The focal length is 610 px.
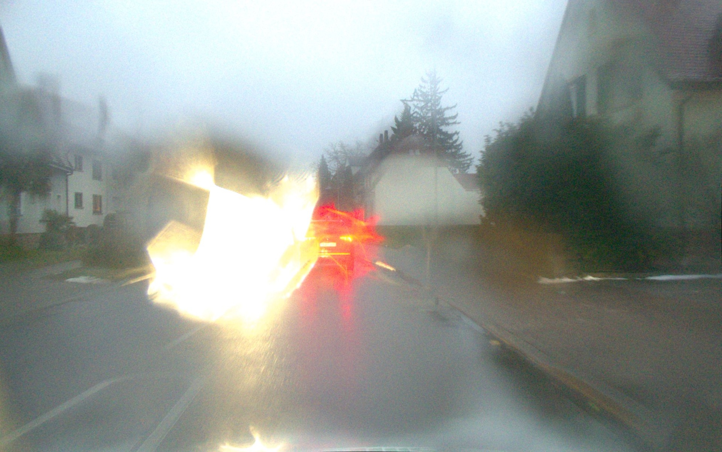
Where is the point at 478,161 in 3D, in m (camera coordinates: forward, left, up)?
(19.82, -3.65, 1.88)

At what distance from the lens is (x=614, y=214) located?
47.2 feet

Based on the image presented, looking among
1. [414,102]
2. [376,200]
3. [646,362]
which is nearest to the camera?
[646,362]

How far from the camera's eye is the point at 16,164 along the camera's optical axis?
75.9 feet

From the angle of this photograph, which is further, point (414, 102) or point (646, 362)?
point (414, 102)

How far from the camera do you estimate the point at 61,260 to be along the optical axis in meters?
25.5

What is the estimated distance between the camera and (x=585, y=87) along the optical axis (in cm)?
2186

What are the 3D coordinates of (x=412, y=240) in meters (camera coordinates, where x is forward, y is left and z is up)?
(34.34, -2.58, -0.96)

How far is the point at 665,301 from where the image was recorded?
34.7ft

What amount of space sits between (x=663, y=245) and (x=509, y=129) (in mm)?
4791

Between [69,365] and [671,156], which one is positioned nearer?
[69,365]

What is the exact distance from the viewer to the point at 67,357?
7.40 m

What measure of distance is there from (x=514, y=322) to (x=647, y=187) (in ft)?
22.5

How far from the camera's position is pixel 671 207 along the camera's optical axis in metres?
17.1

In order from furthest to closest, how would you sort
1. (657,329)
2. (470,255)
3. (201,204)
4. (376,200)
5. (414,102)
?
1. (201,204)
2. (376,200)
3. (414,102)
4. (470,255)
5. (657,329)

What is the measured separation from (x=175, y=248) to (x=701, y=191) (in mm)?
25381

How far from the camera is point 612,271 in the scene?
15128 millimetres

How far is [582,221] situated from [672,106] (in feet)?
16.9

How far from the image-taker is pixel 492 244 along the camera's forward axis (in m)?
18.3

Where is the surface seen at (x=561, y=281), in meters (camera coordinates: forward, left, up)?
(14.26, -4.57, -1.32)

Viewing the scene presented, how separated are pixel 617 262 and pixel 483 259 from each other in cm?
532

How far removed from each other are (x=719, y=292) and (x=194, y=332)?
31.1 feet

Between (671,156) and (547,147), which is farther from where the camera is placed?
(671,156)
